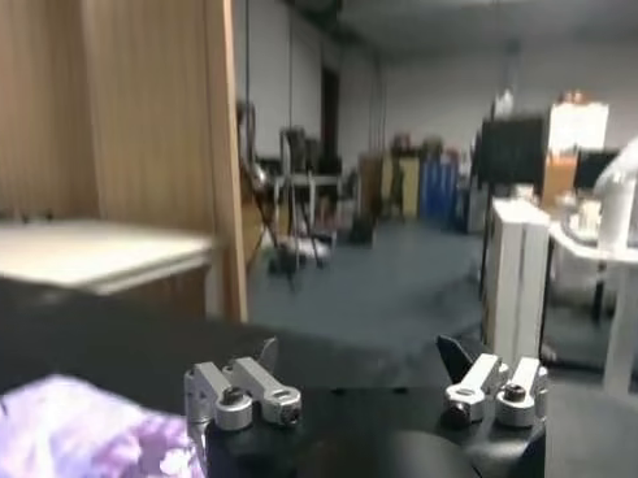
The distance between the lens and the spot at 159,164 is 1.63 meters.
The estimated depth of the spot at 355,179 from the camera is 6.61 meters.
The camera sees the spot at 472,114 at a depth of 7.15 meters.
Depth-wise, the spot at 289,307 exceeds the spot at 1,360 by 2.55 meters.
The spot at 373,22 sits 6.83 meters from the camera.
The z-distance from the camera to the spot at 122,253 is 1.06 meters.
